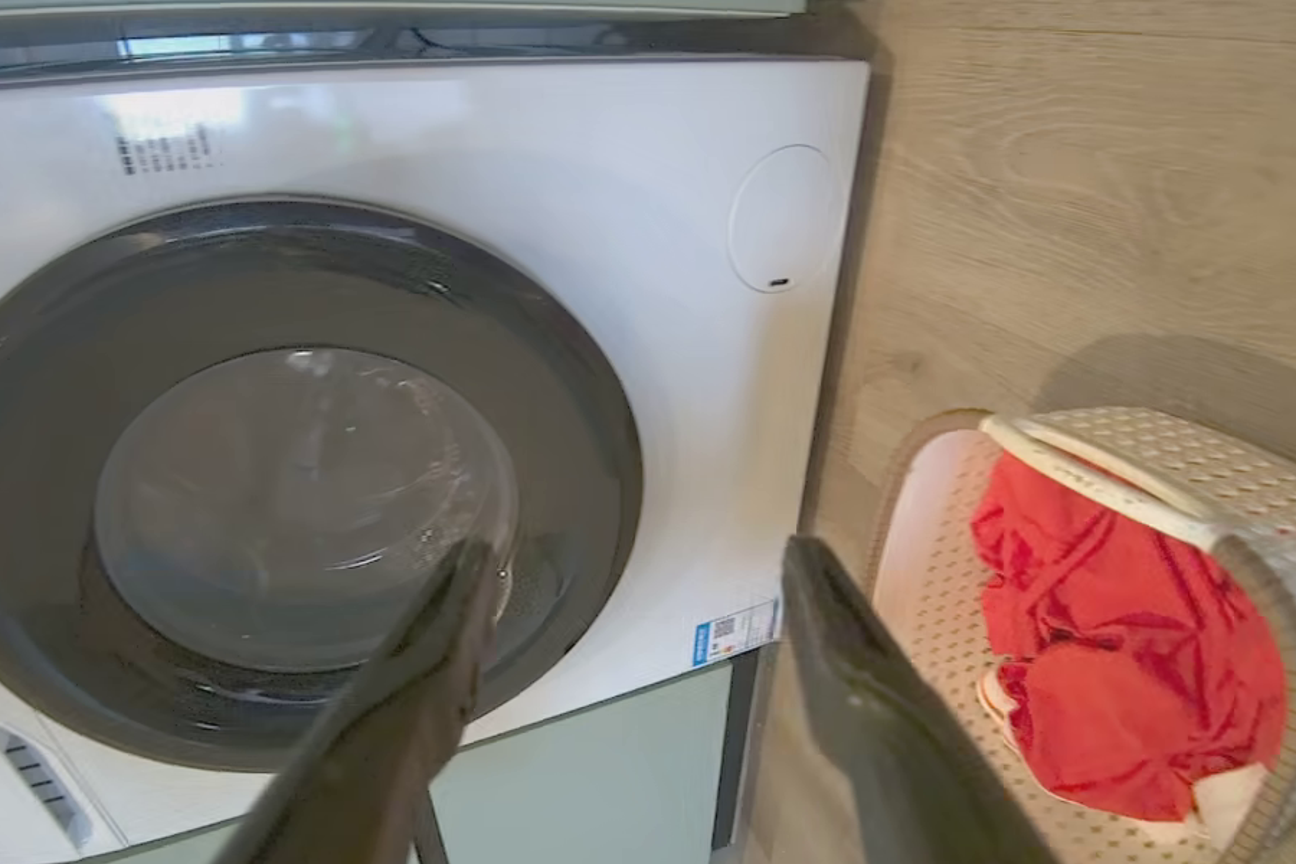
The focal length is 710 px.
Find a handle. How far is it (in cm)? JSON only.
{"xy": [1041, 445], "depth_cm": 31.8}
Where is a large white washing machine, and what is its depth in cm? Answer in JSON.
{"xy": [183, 340], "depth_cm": 42.5}
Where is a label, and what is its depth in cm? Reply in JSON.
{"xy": [727, 635], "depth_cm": 79.8}
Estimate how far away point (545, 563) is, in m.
0.62
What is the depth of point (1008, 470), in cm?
41.4
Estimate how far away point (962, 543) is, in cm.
46.5
